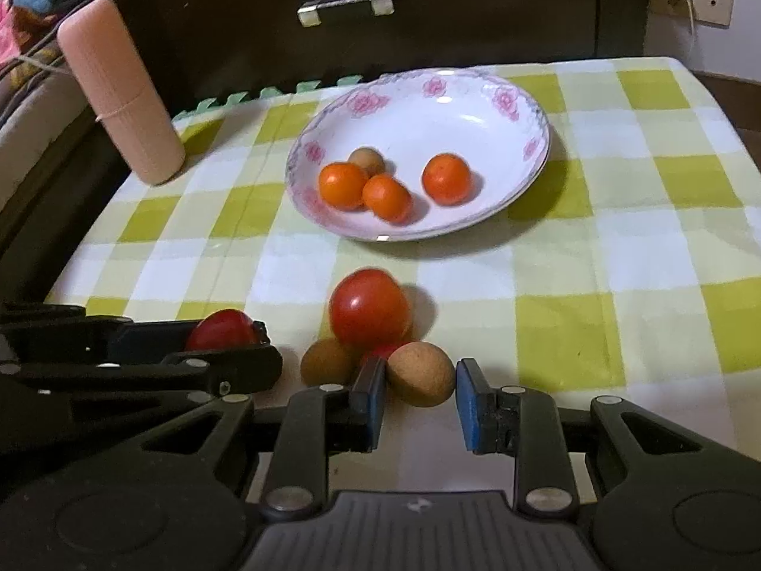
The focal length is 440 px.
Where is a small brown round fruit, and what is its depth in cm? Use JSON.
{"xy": [419, 368], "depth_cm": 14.0}
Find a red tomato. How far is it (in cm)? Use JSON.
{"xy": [370, 313], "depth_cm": 21.8}
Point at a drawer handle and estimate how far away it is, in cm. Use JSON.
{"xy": [353, 5], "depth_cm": 34.7}
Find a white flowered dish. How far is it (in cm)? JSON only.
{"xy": [472, 115], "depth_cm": 33.4}
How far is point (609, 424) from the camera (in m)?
0.079
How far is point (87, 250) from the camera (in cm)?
33.8
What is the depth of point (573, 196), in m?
0.281
